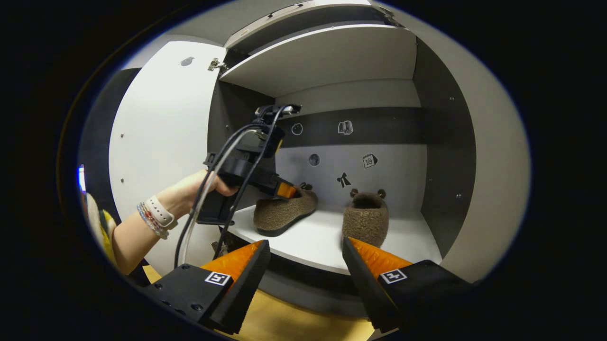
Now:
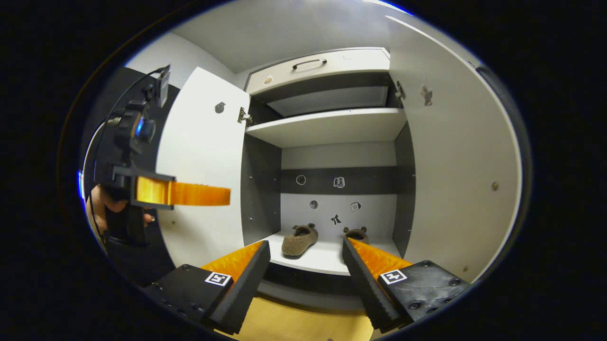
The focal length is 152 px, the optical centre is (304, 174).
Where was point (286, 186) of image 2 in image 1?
[280, 139]
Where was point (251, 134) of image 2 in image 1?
[227, 81]
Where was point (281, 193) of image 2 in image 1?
[276, 149]
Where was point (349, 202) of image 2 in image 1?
[360, 154]
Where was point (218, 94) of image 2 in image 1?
[187, 52]
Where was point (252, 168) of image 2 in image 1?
[229, 117]
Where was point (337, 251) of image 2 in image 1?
[338, 228]
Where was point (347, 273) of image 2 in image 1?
[345, 270]
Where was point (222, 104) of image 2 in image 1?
[190, 58]
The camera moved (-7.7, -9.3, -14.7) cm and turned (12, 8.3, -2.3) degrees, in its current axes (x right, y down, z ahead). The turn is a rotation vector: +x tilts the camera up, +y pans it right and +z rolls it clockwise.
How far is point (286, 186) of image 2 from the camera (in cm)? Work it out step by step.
Same point in image 1: (280, 139)
Lens distortion: small
Corrected for the turn = (280, 139) rotated by (-12, -8.3, 2.3) degrees = (258, 169)
Shift in x = 258 - 286 = -28 px
Pixels from centre = 258 - 304 = -46 px
Depth = (focal length * move right - pixels from centre * move ahead) / shift = (152 * (-7.7) - (-46) * (-14.7)) / (-28) = (-1170.4 - 676.2) / (-28) = -1846.6 / (-28) = 66.0 cm
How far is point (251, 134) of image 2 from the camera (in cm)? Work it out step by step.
Same point in image 1: (227, 81)
Lens distortion: too large to triangulate
Estimated depth ≈ 50.2 cm
